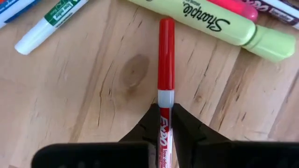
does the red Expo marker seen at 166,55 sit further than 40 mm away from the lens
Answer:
yes
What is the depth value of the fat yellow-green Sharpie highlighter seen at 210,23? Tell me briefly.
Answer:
Close to 91 mm.
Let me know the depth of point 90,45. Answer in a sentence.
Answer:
That's 105 mm.
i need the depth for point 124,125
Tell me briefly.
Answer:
Depth: 111 mm.
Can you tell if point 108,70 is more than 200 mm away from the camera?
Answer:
no
